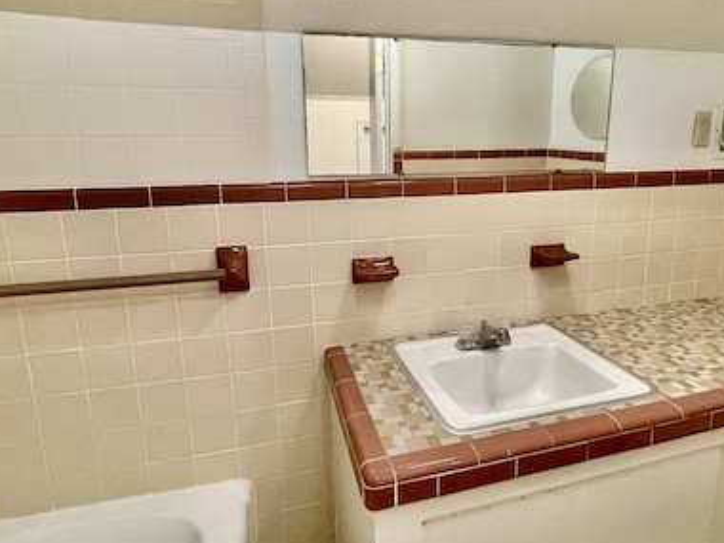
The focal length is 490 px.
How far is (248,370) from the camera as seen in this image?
1.35 metres

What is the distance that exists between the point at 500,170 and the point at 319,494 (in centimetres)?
109

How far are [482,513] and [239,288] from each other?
29.8 inches

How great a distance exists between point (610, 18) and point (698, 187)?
0.67 m

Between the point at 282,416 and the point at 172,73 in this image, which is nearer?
the point at 172,73

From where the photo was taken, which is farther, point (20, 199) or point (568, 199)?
point (568, 199)

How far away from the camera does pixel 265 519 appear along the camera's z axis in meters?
1.47

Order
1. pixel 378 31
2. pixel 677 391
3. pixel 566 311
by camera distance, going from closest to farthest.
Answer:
pixel 677 391
pixel 378 31
pixel 566 311

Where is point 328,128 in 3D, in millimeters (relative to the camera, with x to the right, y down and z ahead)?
(-79, -370, 1267)

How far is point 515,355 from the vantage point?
1361 millimetres

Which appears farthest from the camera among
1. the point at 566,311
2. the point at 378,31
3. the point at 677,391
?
the point at 566,311

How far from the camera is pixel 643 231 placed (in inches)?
59.7

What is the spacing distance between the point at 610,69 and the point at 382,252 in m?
0.88

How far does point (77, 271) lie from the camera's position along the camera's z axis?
1.22 m

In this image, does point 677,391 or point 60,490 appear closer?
point 677,391

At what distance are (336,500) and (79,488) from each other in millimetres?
648

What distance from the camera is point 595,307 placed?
1546mm

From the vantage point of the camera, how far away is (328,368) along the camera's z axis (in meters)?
1.30

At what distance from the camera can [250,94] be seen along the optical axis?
1.20m

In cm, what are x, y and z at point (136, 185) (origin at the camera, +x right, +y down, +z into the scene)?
(-52, -20, 120)

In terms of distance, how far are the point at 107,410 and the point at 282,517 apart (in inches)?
22.3

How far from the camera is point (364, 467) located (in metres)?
0.88

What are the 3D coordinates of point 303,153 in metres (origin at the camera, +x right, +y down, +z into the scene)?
(-0.14, -0.30, 1.26)
